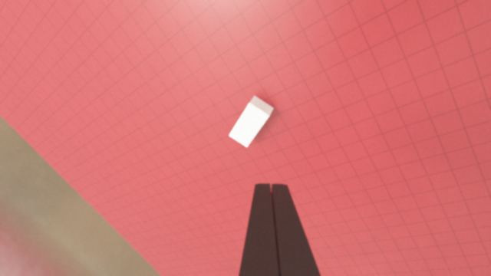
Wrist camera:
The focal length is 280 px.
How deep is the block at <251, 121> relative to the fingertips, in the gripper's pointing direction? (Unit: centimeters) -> 10.9cm in the pointing direction.
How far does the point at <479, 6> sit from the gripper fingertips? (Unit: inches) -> Something like 6.2in.
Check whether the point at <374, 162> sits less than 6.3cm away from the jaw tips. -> no
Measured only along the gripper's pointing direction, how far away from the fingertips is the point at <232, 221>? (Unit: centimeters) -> Roughly 13.7cm ahead of the tips.
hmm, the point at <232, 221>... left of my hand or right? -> The answer is left.
